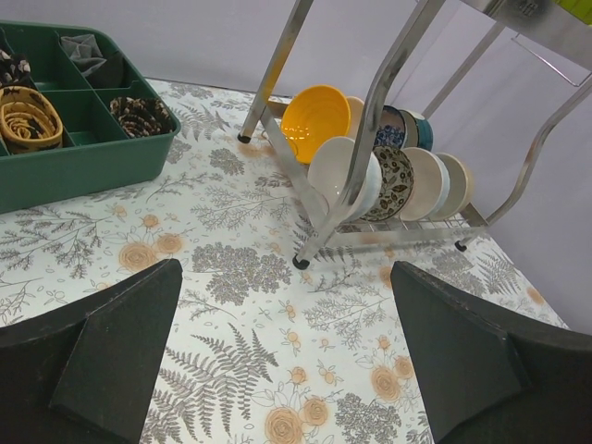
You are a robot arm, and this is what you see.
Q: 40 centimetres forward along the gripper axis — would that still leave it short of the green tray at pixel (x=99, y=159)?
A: No
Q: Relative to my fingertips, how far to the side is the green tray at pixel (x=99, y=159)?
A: 0.205 metres left
